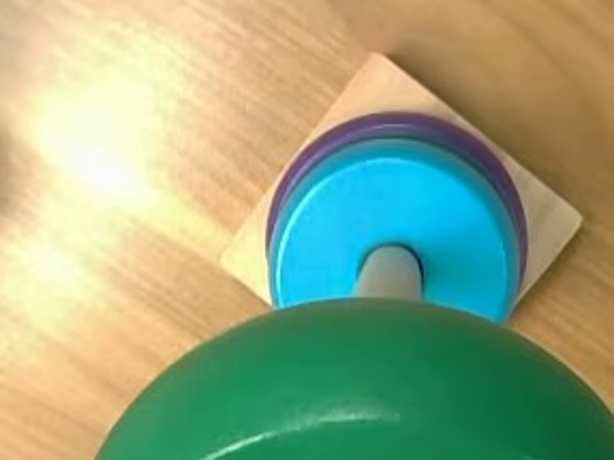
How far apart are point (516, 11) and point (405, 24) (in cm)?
3.6

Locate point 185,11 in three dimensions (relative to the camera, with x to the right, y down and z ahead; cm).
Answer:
(-3.9, -7.1, 27.9)

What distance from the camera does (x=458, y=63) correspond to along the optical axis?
268 millimetres

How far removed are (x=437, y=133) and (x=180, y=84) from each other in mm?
99

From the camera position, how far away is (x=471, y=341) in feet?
0.245

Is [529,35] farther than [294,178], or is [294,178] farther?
[529,35]

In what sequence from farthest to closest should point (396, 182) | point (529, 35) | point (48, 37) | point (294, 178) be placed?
point (48, 37), point (529, 35), point (294, 178), point (396, 182)

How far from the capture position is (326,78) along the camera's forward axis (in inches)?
10.83

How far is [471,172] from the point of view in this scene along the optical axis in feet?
0.663

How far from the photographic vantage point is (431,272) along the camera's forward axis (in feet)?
0.659

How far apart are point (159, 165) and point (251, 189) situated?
0.106 feet

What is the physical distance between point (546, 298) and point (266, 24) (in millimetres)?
130

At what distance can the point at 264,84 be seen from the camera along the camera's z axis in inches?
10.96

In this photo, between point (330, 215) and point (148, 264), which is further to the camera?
point (148, 264)

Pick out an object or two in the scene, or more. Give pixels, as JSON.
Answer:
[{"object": "light blue ring", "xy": [339, 217]}]

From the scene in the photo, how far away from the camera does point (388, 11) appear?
10.60 inches

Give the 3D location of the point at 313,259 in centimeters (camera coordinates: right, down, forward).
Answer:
(0.2, 0.7, 20.4)

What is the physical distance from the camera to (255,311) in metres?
0.289
